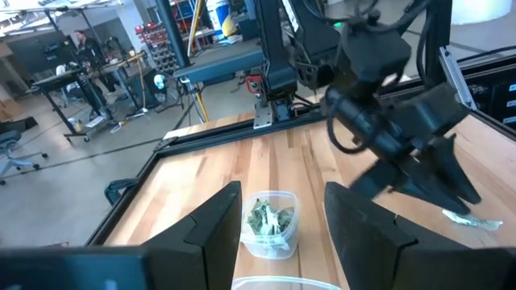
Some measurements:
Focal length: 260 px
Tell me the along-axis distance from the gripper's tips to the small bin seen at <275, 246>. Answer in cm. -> 17.2
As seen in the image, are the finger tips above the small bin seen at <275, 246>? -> yes
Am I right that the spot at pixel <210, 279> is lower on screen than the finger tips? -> yes
